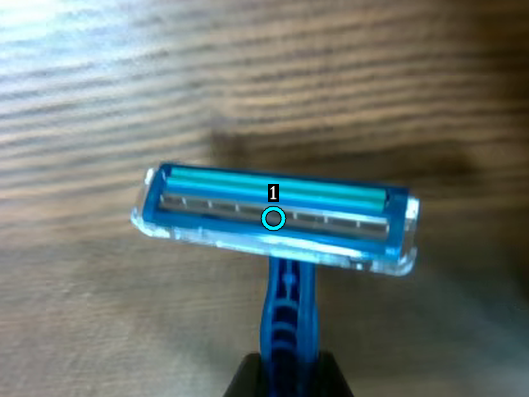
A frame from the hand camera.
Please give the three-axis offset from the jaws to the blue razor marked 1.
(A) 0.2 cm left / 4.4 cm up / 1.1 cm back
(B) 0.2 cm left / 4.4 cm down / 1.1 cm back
(A) 0.2 cm left / 4.4 cm up / 1.1 cm back
